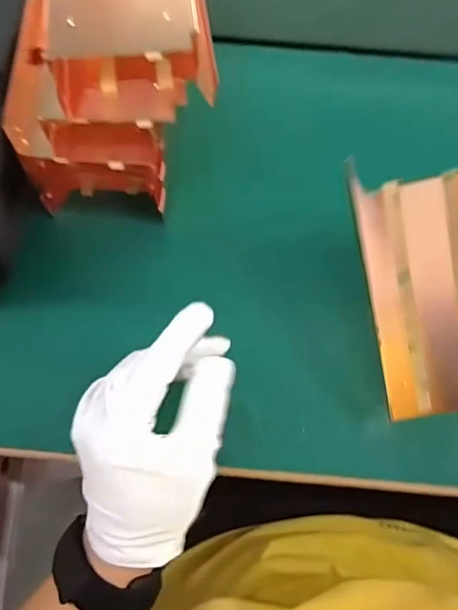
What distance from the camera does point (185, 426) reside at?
0.793 feet

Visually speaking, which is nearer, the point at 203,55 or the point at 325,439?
the point at 203,55

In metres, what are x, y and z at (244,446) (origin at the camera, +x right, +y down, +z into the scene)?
(0.010, 0.091, 0.318)

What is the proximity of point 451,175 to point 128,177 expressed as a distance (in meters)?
0.219

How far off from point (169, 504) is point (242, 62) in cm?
36.6

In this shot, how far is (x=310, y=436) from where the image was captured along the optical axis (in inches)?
12.62

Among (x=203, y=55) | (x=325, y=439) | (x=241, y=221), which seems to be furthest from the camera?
(x=241, y=221)

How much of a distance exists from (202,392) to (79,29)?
206 mm

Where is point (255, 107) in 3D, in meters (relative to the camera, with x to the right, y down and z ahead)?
(0.024, -0.174, 0.437)

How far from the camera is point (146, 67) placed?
28.6 centimetres

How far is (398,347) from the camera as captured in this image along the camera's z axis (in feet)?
1.011

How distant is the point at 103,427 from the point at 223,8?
0.437 metres

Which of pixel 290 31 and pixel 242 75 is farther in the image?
pixel 290 31

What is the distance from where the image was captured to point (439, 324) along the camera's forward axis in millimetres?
303

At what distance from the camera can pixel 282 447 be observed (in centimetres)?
31.9

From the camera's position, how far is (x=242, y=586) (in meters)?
0.341

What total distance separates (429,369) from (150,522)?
7.39 inches

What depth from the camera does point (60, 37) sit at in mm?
266

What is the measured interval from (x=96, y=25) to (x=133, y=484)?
9.56 inches

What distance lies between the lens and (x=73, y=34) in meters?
0.268

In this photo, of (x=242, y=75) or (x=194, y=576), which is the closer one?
(x=194, y=576)

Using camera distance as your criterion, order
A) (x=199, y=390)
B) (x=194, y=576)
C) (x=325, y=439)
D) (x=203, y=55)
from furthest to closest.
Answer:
(x=194, y=576) → (x=325, y=439) → (x=203, y=55) → (x=199, y=390)

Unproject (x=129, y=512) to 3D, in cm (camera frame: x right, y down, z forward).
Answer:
(-4.8, 10.0, 23.8)
